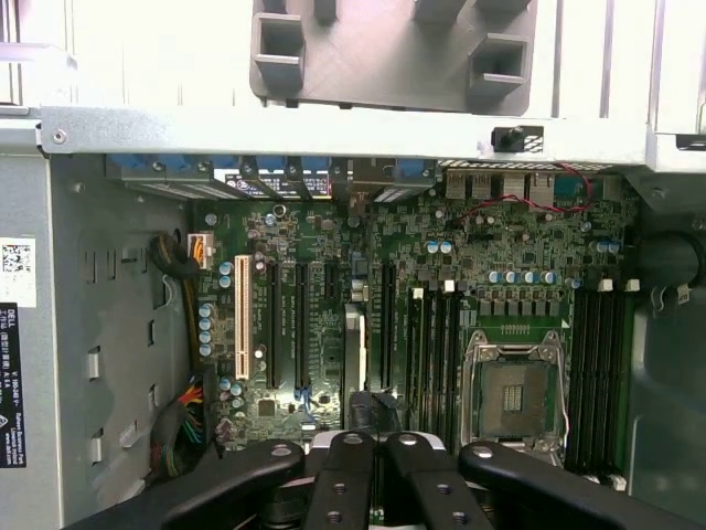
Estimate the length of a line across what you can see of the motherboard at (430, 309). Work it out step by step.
Physical size ≈ 30.9 cm
Edges: (198, 308), (624, 311)
Apparent size = √((624 - 198)² + (311 - 308)²) = 426 px
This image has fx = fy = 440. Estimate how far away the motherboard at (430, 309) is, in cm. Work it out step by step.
Depth = focal length × physical size / apparent size = 440 × 30.9 / 426 = 31.9 cm
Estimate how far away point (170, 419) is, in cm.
25.3
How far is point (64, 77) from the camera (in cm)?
18.7
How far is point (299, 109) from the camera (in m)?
0.16
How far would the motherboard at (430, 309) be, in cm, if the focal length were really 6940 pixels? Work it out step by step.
Depth = focal length × physical size / apparent size = 6940 × 30.9 / 426 = 503.4 cm
